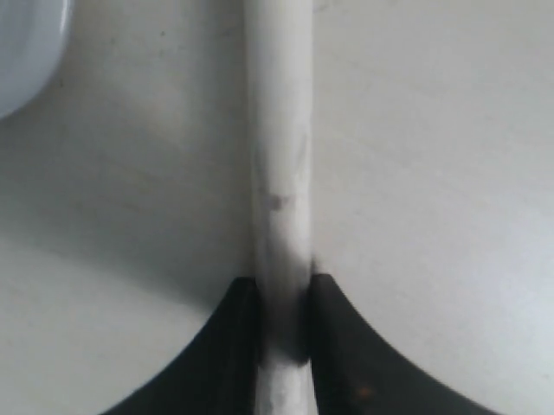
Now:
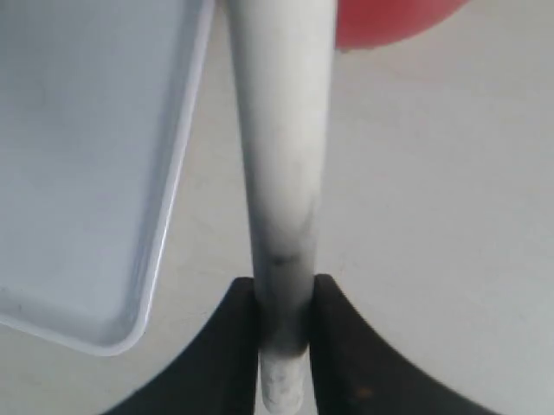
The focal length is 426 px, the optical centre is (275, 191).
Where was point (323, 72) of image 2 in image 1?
moved
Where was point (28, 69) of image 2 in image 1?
out of view
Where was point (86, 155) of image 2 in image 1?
out of view
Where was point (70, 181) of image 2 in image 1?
out of view
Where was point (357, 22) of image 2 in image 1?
out of view
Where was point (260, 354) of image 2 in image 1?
moved
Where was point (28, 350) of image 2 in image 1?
out of view
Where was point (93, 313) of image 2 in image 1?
out of view
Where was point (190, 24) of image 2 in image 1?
out of view
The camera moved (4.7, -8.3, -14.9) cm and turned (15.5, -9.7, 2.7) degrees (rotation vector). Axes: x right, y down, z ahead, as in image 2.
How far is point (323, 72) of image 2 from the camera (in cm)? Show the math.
In image 1: it moved, so can't triangulate
Depth by eye ≈ 6.5 cm
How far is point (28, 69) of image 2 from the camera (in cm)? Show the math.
In image 1: out of view, so can't triangulate
Depth by eye ≈ 26.5 cm
